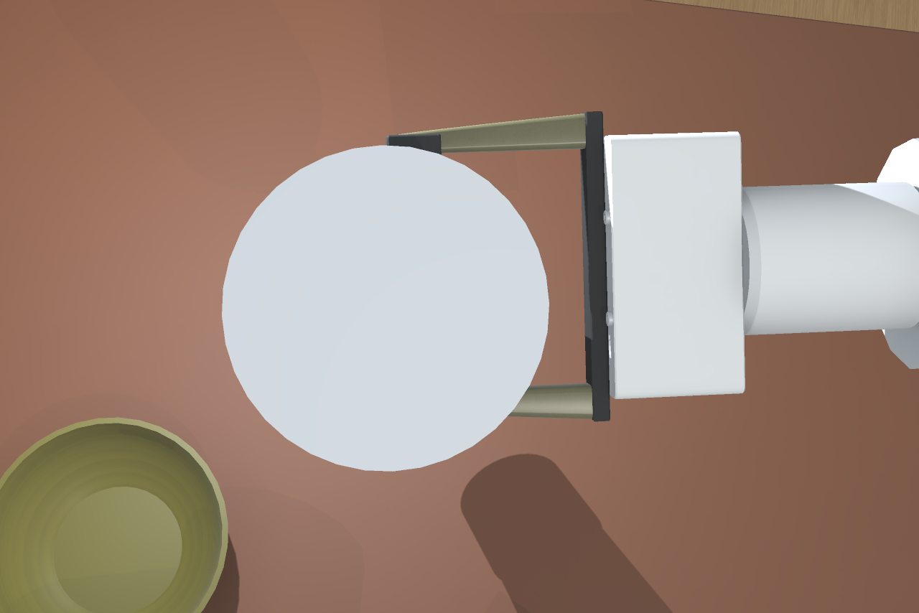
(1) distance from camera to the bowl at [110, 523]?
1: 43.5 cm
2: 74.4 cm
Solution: 2
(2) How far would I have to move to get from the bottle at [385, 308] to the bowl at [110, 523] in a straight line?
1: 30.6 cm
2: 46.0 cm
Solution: 2
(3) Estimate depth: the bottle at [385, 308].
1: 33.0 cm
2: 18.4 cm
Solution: 1
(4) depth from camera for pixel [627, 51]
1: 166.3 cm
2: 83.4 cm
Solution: 2
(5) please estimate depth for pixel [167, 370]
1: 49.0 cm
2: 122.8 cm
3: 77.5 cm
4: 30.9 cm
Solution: 3
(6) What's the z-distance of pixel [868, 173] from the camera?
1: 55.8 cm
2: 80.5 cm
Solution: 2
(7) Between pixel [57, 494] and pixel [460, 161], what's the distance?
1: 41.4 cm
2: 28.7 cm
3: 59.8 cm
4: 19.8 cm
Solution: 2
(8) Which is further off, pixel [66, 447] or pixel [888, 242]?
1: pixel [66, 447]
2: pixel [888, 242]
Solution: 1
